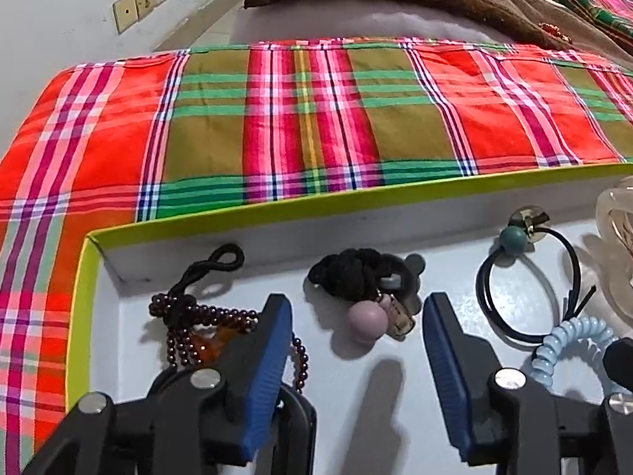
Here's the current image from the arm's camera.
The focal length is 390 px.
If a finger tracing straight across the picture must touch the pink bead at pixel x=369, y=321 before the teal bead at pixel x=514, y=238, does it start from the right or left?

left

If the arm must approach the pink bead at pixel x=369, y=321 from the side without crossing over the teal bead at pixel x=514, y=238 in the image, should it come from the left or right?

left

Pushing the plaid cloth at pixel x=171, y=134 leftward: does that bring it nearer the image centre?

no

